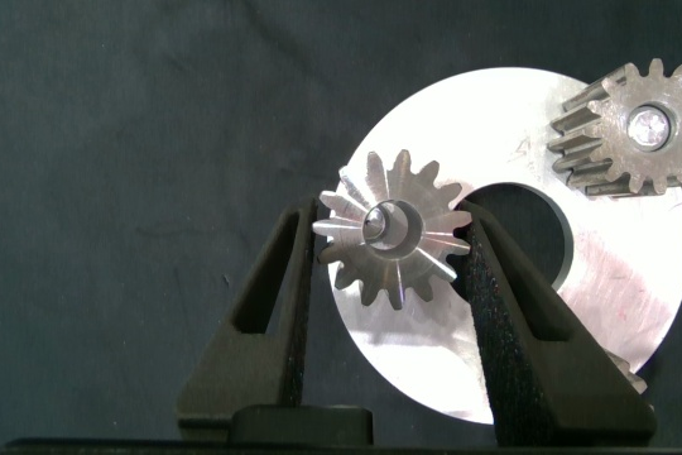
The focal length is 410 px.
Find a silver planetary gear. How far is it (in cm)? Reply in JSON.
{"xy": [630, 125], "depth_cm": 12.9}
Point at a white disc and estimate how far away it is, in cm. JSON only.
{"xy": [470, 124], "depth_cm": 15.7}
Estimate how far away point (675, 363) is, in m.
0.164
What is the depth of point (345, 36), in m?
0.164
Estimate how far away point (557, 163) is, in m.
0.153
